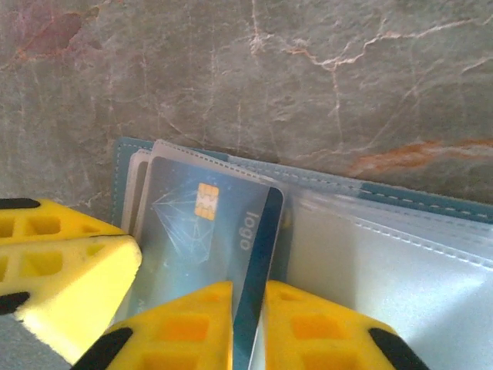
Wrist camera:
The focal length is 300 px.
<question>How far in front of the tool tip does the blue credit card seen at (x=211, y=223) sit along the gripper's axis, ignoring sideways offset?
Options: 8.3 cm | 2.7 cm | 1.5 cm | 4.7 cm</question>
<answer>1.5 cm</answer>
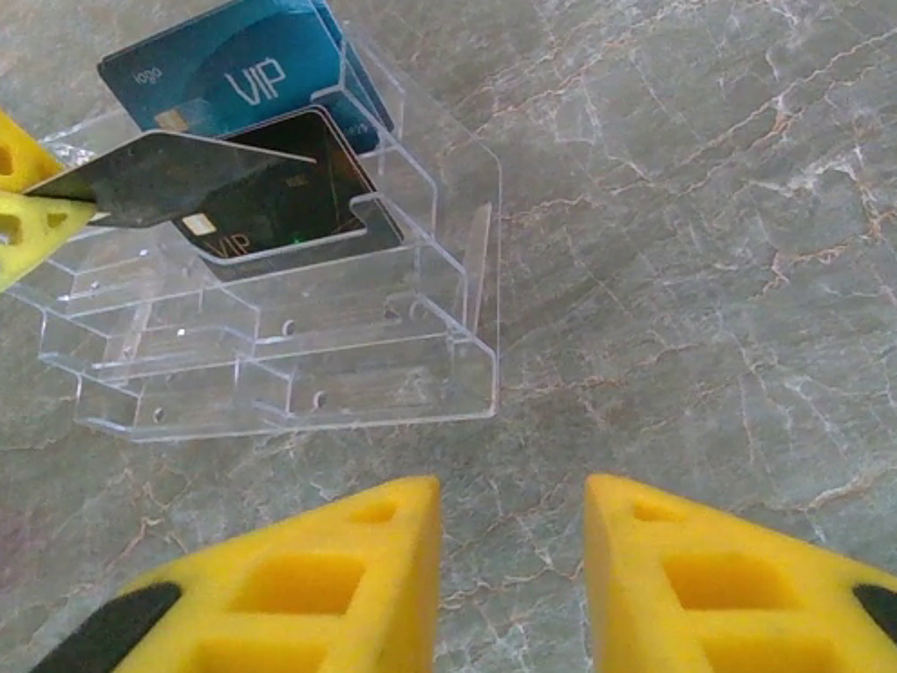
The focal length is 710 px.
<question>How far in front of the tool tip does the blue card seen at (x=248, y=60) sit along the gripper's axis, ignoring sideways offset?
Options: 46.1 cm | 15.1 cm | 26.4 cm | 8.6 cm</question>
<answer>15.1 cm</answer>
